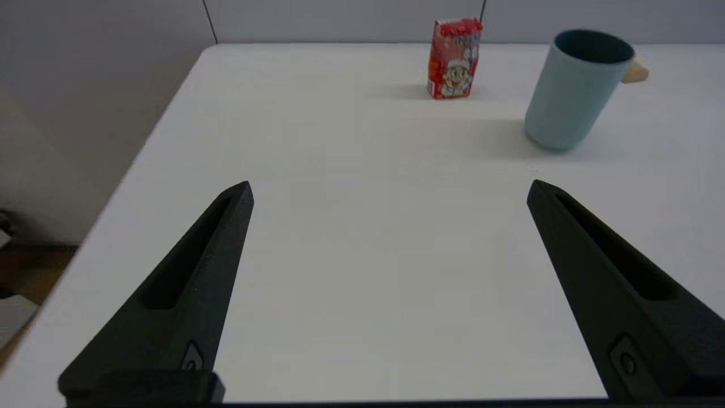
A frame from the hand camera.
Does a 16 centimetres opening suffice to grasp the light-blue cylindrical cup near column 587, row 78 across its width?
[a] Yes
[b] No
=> [a]
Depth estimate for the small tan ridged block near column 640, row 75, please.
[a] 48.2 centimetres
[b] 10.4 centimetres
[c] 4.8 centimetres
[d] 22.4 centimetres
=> [a]
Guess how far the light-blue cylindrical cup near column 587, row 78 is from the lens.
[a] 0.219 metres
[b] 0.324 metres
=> [b]
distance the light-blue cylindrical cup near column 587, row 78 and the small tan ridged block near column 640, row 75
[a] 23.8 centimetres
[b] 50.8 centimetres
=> [a]
